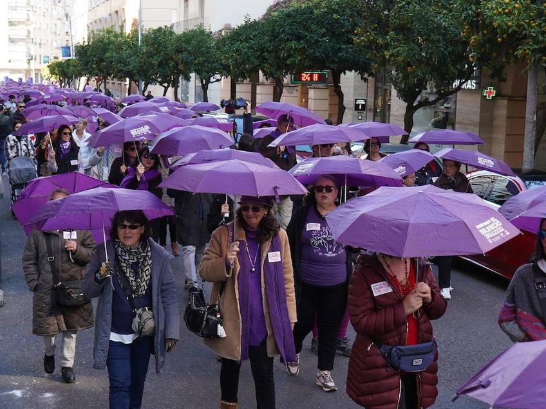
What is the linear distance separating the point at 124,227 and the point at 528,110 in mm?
13378

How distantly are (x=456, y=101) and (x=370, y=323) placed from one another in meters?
23.7

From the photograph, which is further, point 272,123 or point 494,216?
point 272,123

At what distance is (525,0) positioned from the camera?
16.1 m

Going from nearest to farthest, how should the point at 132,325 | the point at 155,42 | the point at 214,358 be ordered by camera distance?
the point at 132,325 < the point at 214,358 < the point at 155,42

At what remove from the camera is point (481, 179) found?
12.9m

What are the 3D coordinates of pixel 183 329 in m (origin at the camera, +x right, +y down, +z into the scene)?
(-0.92, 1.29, 9.27)

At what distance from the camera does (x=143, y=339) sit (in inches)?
234

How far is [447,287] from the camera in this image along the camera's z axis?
35.3 ft

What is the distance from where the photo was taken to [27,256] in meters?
7.30

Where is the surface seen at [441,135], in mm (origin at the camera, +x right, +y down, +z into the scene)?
(2427, -997, 13124)

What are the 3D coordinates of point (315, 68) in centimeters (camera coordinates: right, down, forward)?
(130, -413, 2755)

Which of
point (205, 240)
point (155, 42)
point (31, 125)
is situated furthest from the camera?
point (155, 42)

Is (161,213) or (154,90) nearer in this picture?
(161,213)

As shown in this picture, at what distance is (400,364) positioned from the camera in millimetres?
4744

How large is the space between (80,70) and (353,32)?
5409 centimetres

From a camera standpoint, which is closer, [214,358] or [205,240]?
[214,358]

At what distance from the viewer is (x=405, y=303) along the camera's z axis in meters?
4.75

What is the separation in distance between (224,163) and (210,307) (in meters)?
1.19

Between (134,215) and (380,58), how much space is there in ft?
57.5

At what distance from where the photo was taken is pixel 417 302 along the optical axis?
15.4 ft

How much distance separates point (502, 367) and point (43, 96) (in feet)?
119

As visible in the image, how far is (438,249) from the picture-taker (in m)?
4.36
